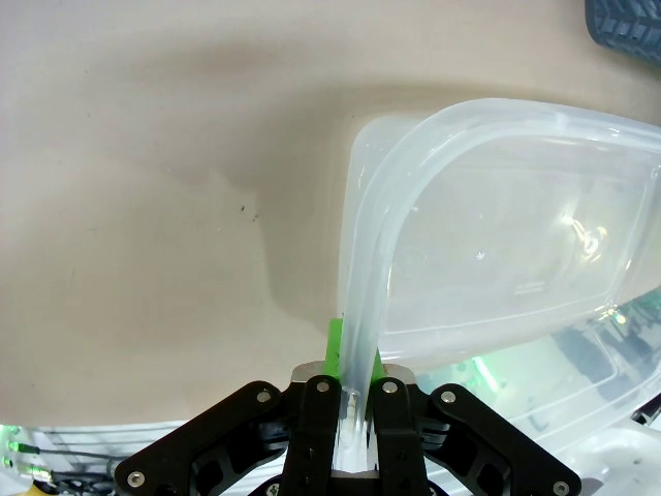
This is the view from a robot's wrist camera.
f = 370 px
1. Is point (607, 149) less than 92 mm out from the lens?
no
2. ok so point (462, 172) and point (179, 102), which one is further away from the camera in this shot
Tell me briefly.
Point (462, 172), by depth.
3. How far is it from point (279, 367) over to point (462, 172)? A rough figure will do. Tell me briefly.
That's roughly 165 mm.
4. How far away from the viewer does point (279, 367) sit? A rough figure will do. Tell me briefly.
Point (279, 367) sits about 239 mm away.
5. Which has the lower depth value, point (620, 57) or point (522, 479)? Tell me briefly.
Point (522, 479) is nearer.
